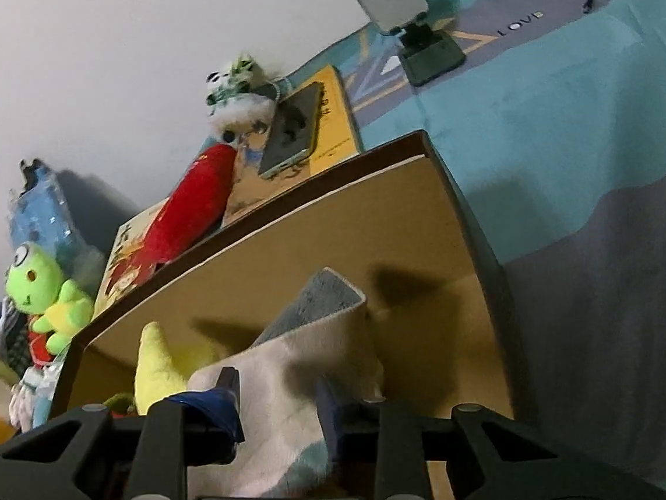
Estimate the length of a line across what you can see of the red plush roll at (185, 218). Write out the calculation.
Actual span ≈ 18.5 cm
Opposite edges: (155, 262), (234, 150)
Apparent span = √((234 − 155)² + (262 − 150)²) = 137 px
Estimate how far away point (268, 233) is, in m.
0.252
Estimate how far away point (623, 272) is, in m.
0.175
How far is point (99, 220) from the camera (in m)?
0.800
